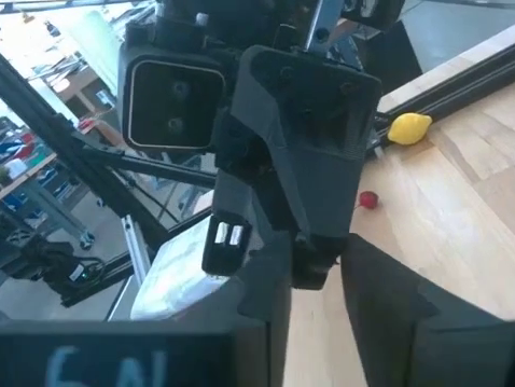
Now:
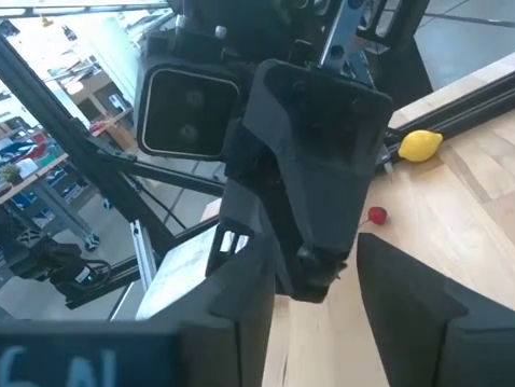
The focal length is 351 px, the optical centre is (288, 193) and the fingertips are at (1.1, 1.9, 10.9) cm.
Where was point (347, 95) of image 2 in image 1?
[335, 79]
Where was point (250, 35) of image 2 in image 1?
[233, 21]
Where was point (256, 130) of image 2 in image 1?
[245, 119]
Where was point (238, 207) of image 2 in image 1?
[231, 198]
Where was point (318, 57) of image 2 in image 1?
[303, 41]
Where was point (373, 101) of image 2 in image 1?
[361, 84]
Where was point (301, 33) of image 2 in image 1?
[284, 17]
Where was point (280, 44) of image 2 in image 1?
[264, 29]
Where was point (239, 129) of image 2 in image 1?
[227, 119]
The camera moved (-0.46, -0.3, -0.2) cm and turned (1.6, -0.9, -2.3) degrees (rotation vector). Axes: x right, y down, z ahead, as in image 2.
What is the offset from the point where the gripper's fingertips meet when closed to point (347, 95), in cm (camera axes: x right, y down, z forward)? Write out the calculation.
Match in image 1: (335, 79)
Lens distortion: small
With the camera's turn undone = (335, 79) rotated by (-1.6, 0.9, 2.3) degrees = (345, 92)
Disparity in y = 92 - 95 = -3 px, too small to triangulate
Depth ≈ 14.2 cm
Right of the camera = (x - centre x) * depth / focal length = (347 - 288) * 14.2 / 351 = 2.4 cm
Down from the camera = (y - centre y) * depth / focal length = (95 - 193) * 14.2 / 351 = -4.0 cm
Offset = (right, down, depth) - fingertips = (2.4, -4.0, 14.2) - (1.1, 1.9, 10.9) = (1.3, -5.9, 3.3) cm
Would closing now pinch that exact spot? no
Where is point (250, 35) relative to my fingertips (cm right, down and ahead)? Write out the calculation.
Match in image 1: (233, 21)
Lens distortion: small
With the camera's turn undone = (233, 21) rotated by (-1.6, 0.9, 2.3) degrees = (246, 31)
Disparity in x = 246 - 250 = -4 px, too small to triangulate
Depth ≈ 17.8 cm
Right of the camera = (x - centre x) * depth / focal length = (250 - 288) * 17.8 / 351 = -1.9 cm
Down from the camera = (y - centre y) * depth / focal length = (35 - 193) * 17.8 / 351 = -8.0 cm
Offset = (right, down, depth) - fingertips = (-1.9, -8.0, 17.8) - (1.1, 1.9, 10.9) = (-3.0, -9.9, 6.9) cm
Would closing now pinch that exact spot? no
